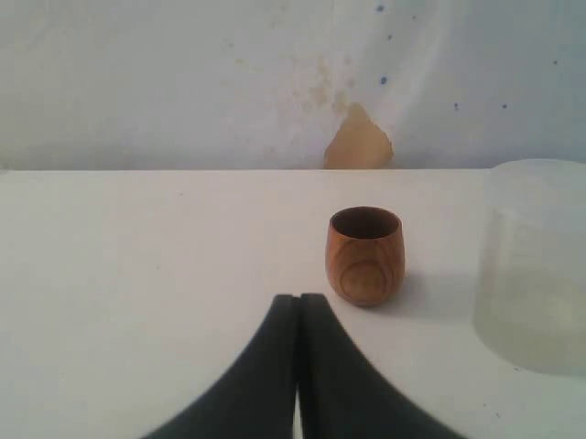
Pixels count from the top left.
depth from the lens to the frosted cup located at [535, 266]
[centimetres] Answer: 32.0 centimetres
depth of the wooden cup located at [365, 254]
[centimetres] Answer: 39.7 centimetres
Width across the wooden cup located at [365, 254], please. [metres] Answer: 0.074 metres
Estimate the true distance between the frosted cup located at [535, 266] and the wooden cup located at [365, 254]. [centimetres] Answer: 13.1 centimetres
